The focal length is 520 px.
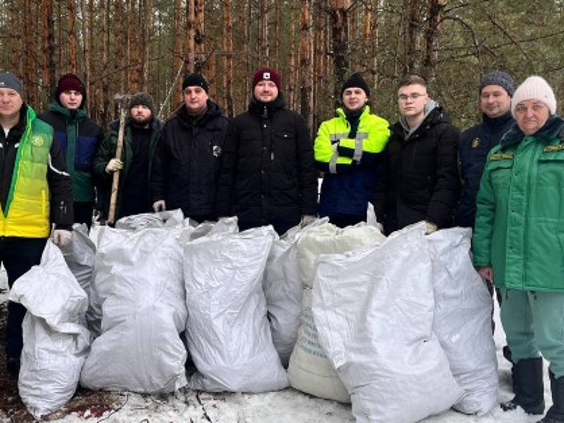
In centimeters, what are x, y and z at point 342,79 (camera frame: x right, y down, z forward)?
(60, -134, 539)

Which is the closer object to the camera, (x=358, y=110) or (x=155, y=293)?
(x=155, y=293)

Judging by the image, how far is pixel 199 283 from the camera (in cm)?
286

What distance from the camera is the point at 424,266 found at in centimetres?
268

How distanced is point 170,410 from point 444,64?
592cm

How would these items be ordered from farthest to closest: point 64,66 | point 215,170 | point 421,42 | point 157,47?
point 157,47, point 64,66, point 421,42, point 215,170

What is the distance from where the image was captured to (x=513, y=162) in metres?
2.66

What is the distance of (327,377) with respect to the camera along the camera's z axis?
2.72 meters

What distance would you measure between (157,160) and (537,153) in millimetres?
2418

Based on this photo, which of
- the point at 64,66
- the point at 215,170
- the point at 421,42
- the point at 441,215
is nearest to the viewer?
the point at 441,215

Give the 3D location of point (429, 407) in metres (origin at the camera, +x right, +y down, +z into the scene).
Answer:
(0.69, 0.92, 2.53)

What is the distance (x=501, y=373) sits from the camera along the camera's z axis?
316 cm

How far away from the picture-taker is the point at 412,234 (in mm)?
2671

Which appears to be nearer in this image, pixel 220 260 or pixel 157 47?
pixel 220 260

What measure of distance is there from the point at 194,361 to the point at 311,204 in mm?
1387

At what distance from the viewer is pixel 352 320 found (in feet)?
8.50

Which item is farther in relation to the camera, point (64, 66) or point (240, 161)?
point (64, 66)

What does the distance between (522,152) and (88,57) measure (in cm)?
1118

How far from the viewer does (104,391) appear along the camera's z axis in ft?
9.03

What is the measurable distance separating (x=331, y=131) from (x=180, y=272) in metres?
1.42

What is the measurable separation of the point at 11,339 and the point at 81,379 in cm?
69

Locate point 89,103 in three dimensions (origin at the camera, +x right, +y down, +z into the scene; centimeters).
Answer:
(-508, -285, 1334)

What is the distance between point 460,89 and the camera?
631 cm
